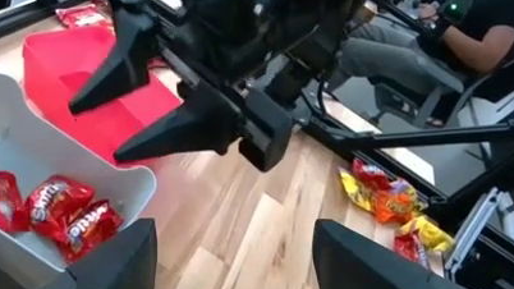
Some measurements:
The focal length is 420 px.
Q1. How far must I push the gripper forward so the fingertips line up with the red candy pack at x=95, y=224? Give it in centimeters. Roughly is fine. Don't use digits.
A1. Twenty-five centimetres.

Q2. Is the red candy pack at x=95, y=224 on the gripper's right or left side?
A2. Left.

